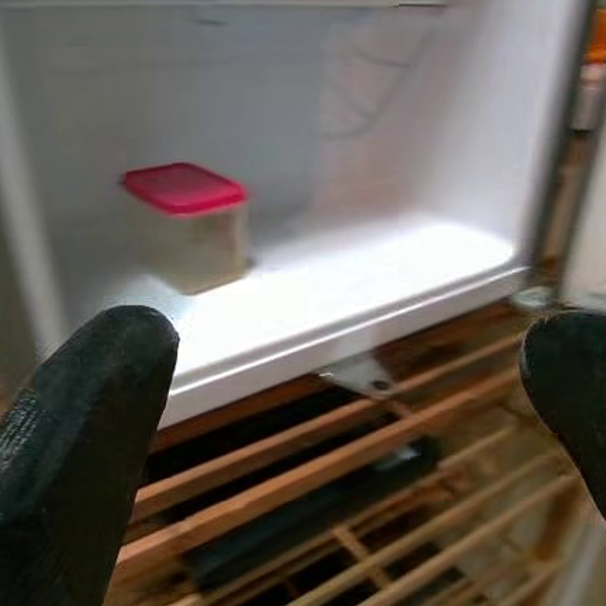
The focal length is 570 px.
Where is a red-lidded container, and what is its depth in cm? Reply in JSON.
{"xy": [183, 224], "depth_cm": 39.4}
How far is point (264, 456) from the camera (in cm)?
35.6
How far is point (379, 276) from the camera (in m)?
0.451
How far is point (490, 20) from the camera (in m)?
0.442
